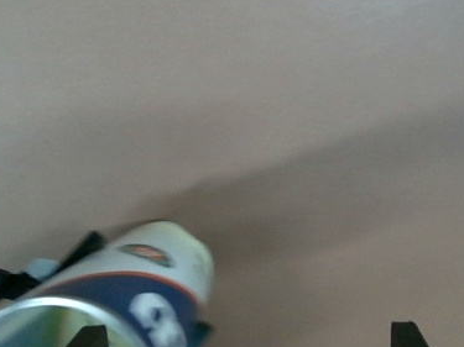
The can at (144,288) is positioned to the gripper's left.
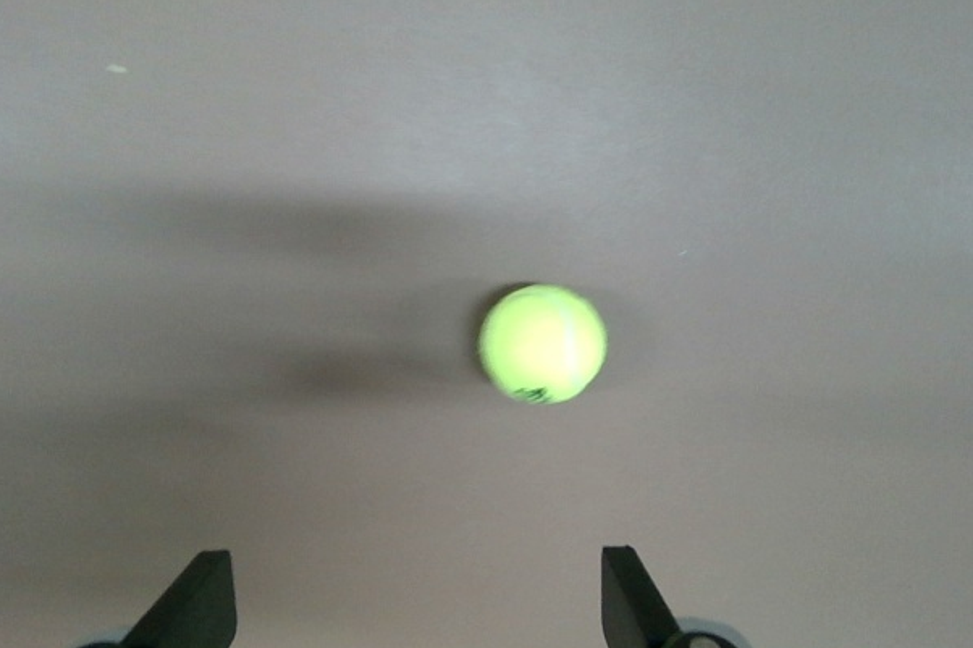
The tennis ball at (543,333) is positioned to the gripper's right.
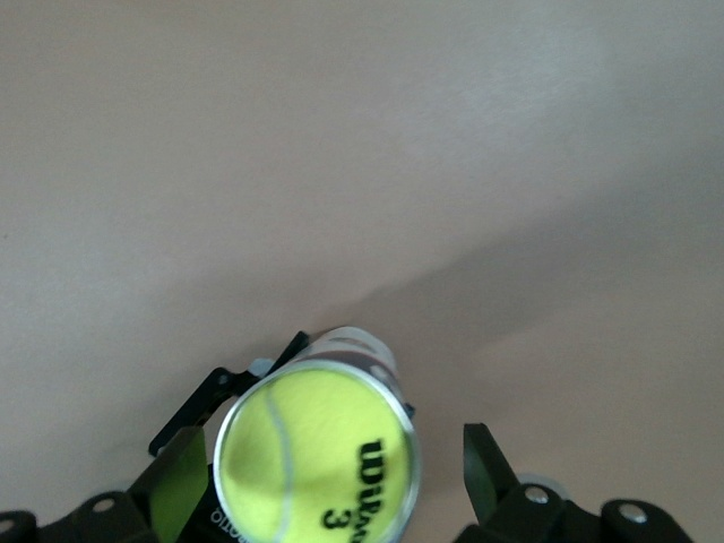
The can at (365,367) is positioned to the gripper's right.
